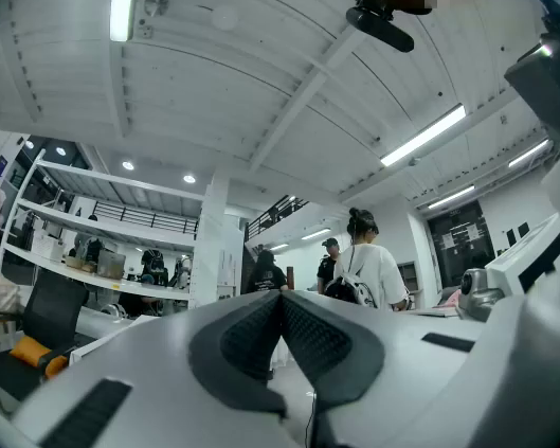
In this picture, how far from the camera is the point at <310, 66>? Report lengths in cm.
105.9 centimetres

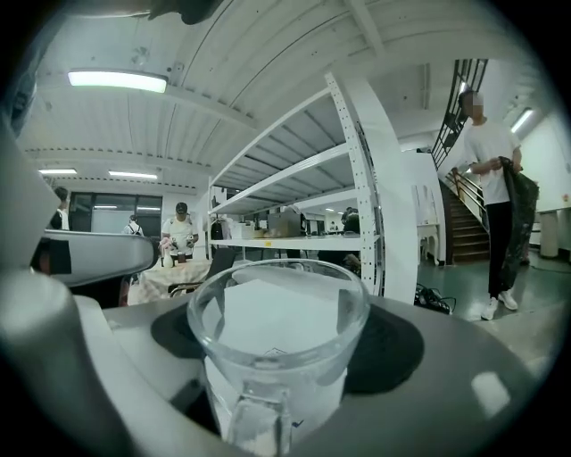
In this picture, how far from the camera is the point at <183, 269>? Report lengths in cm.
118.7 centimetres

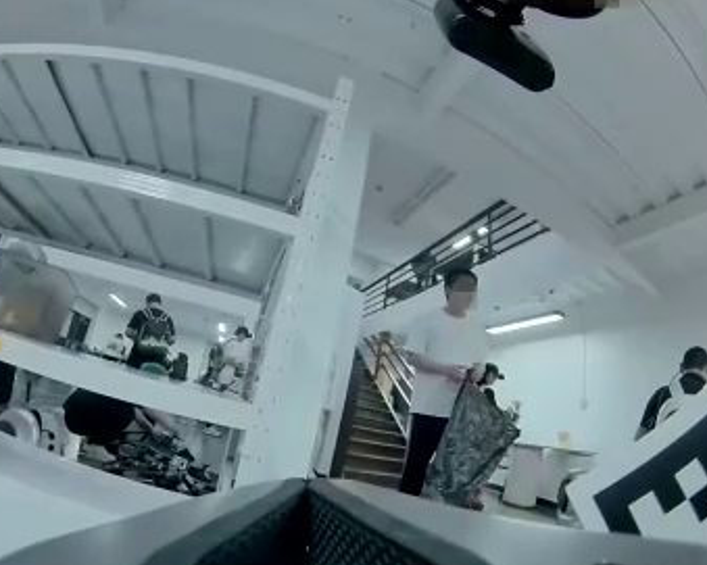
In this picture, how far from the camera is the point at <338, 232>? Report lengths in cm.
122.6 centimetres

